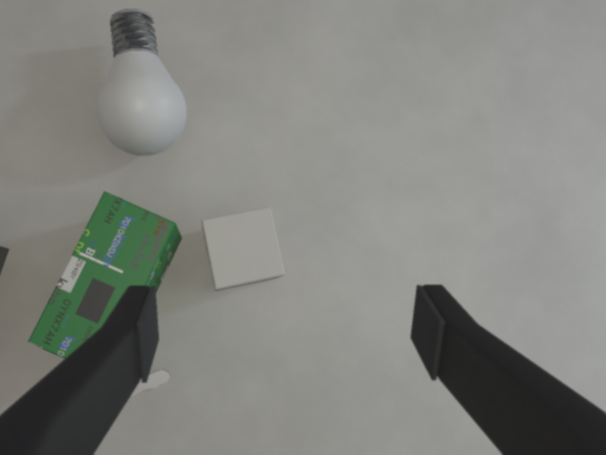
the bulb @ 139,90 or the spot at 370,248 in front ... the bulb @ 139,90
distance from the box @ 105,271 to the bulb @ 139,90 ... 97 mm
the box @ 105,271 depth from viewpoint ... 252 mm
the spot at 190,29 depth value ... 339 mm
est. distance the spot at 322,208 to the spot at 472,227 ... 98 mm
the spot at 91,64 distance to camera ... 325 mm
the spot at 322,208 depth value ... 337 mm
